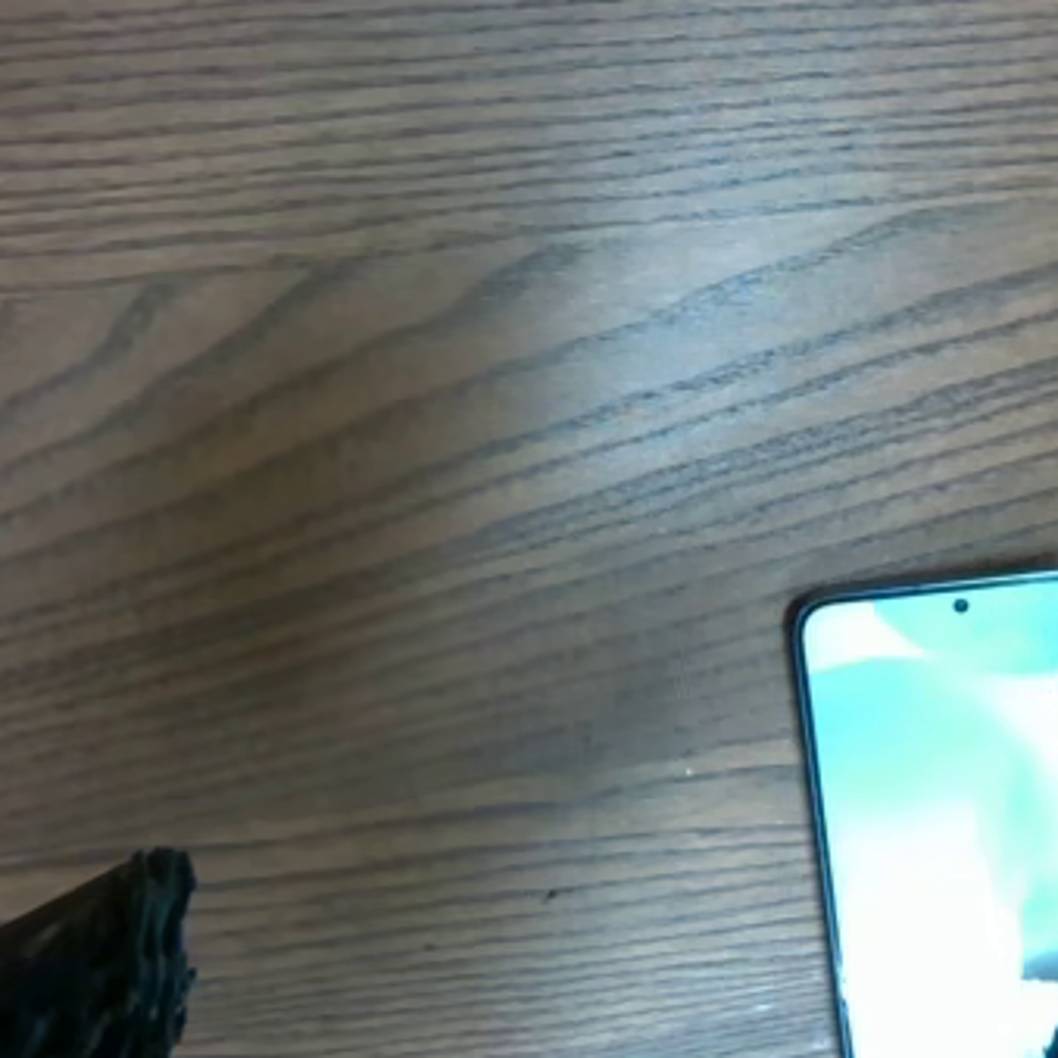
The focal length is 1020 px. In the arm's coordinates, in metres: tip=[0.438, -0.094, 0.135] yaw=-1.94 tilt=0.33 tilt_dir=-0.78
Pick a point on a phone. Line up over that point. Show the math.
Phone: pixel (969, 675)
Where the gripper would land: (586, 620)
Gap right in the picture: about 0.090 m
Gap up in the picture: about -0.013 m
Picture right, in the arm's axes = (cos(yaw), sin(yaw)) = (cos(-1.94), sin(-1.94)) = (-0.361, -0.933)
Picture up, in the arm's axes = (-sin(yaw), cos(yaw)) = (0.933, -0.361)
Move = gap right * picture right + gap up * picture up = 0.090 * (-0.361, -0.933) + (-0.013) * (0.933, -0.361) = (-0.045, -0.079) m
New position = tip + move = (0.438, -0.094) + (-0.045, -0.079) = (0.393, -0.173) m
Distance to move = sqrt((-0.045)^2 + (-0.079)^2) = 0.091 m
Already lined up (within 0.02 m)? 0.091 >= 0.02, so no
